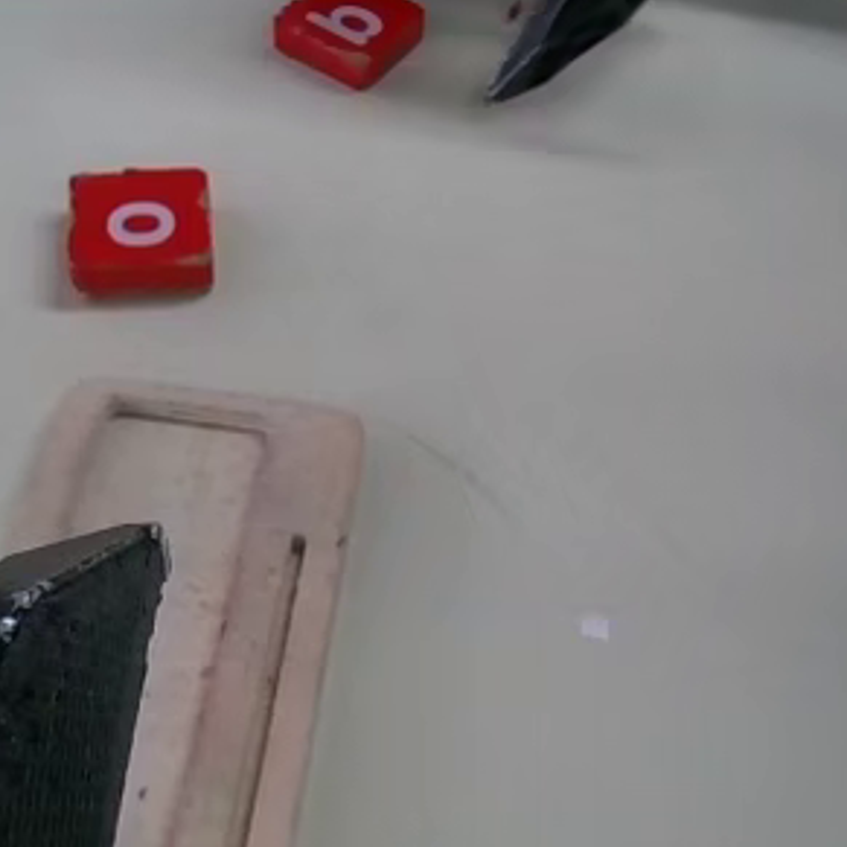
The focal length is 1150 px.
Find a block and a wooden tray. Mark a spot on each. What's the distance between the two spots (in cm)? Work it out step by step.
Block: at (347, 27), depth ≈ 29.9 cm
Wooden tray: at (243, 478), depth ≈ 22.4 cm
Difference in the image plane ≈ 12.0 cm
Depth difference = 29.9 − 22.4 = 7.5 cm
Total distance = √(difference in the image plane² + depth difference²) = √(12.0² + 7.5²) = 14.2 cm
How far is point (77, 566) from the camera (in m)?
0.086
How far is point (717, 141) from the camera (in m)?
0.304
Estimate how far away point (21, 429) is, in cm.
22.6
